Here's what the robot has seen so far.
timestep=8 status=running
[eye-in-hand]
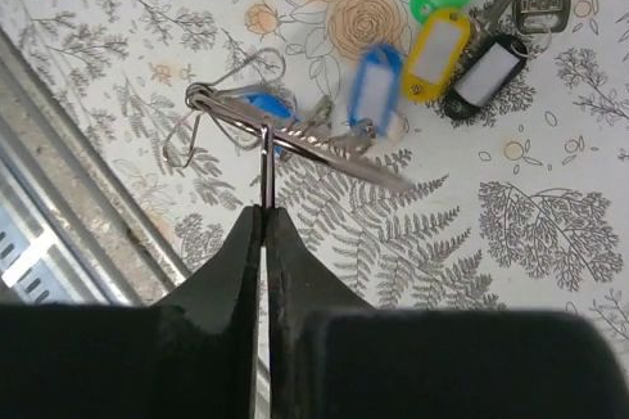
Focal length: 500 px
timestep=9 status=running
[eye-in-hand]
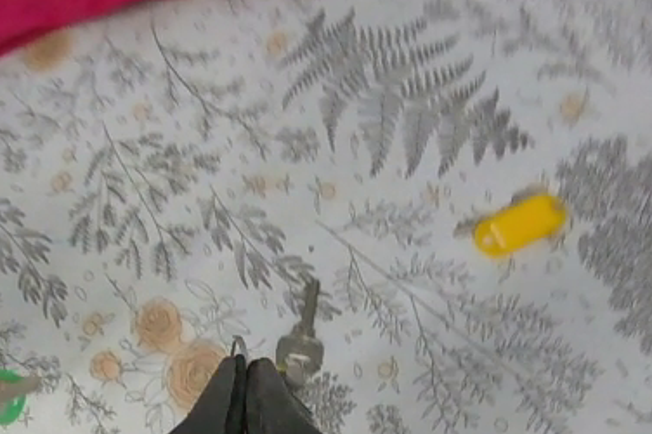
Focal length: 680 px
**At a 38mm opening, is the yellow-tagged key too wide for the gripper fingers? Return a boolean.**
false

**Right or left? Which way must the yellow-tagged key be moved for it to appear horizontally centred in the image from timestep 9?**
left

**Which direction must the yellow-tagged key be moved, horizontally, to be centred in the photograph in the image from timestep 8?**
left

